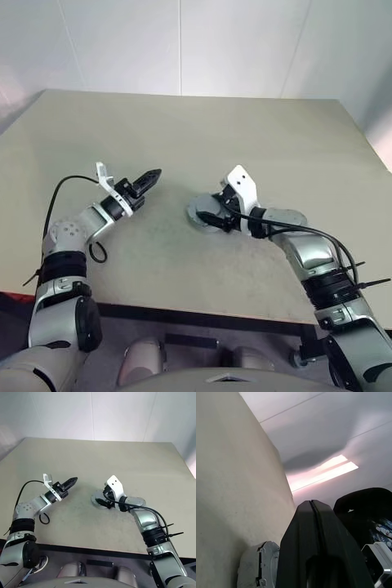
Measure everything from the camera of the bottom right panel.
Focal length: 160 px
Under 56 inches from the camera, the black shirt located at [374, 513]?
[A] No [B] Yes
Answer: B
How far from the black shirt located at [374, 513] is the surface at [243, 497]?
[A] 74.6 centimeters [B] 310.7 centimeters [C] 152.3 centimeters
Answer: A
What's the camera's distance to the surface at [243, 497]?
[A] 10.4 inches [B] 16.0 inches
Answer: A
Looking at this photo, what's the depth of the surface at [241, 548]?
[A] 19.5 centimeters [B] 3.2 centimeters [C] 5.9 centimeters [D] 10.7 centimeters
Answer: A
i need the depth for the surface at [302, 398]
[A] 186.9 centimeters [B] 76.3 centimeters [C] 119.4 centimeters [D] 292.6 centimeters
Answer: B
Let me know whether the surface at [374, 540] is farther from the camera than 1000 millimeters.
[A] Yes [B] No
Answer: B
